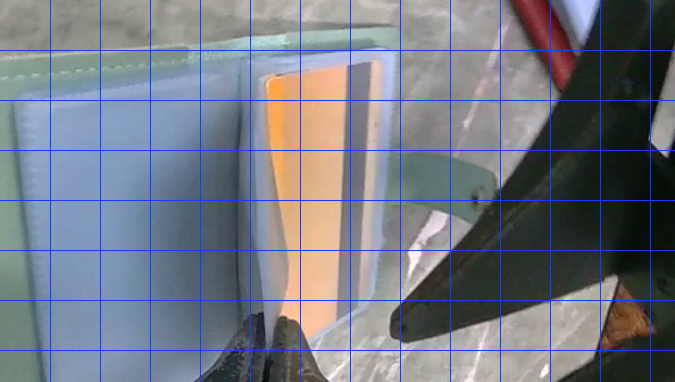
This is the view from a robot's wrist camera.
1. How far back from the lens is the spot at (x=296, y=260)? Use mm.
196 mm.
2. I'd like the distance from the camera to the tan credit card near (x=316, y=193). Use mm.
197 mm.
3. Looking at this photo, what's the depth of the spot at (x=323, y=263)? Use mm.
207 mm.
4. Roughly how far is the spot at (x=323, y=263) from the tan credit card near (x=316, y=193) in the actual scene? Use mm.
25 mm.
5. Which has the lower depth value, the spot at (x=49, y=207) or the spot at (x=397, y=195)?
The spot at (x=49, y=207).
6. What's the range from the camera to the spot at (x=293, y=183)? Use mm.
188 mm.
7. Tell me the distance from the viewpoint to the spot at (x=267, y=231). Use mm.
176 mm.
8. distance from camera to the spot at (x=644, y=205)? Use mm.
195 mm.
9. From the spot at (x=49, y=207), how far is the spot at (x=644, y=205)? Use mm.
166 mm.
